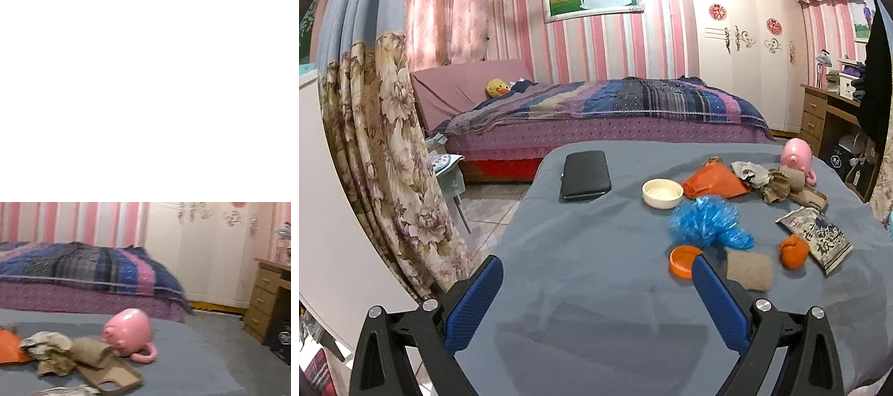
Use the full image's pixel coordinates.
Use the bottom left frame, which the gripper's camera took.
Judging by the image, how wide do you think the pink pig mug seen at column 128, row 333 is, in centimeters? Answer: 10.4 centimeters.
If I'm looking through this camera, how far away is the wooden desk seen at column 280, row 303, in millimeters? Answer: 1717 millimeters.
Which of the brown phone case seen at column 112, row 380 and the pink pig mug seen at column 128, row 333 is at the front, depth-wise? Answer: The brown phone case.
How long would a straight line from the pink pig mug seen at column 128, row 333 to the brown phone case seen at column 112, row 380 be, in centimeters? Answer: 9.2 centimeters.
